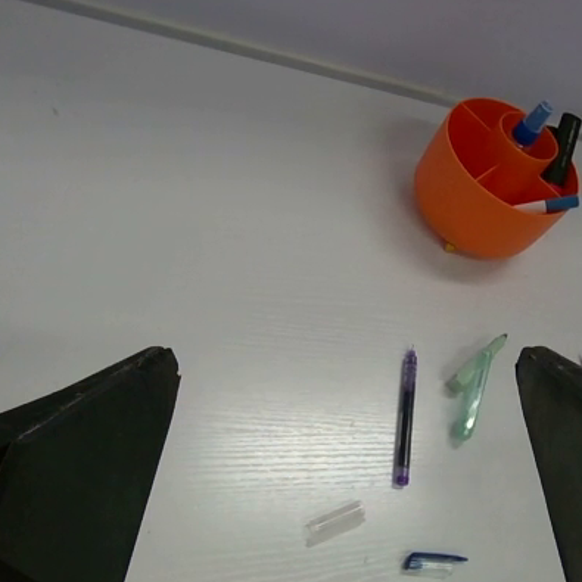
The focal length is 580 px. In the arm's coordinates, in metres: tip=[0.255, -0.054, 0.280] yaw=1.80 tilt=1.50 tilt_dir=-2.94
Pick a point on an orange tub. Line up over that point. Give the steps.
Orange tub: pixel (473, 171)
Going straight down, the gripper lands at: (203, 550)
Error right in the picture ≈ 0.195 m
Error up in the picture ≈ 0.339 m
Picture right, in the arm's axes = (cos(yaw), sin(yaw)) = (cos(1.80), sin(1.80)) = (-0.227, 0.974)
Picture up, in the arm's axes = (-sin(yaw), cos(yaw)) = (-0.974, -0.227)
Move = error right × picture right + error up × picture up = 0.195 × (-0.227, 0.974) + 0.339 × (-0.974, -0.227) = (-0.374, 0.113) m
Goal = tip + move = (0.255, -0.054) + (-0.374, 0.113) = (-0.119, 0.059) m
Distance to move = √((-0.374)² + 0.113²) = 0.391 m
Lined up before the move (within 0.02 m)? 0.391 ≥ 0.02, so no
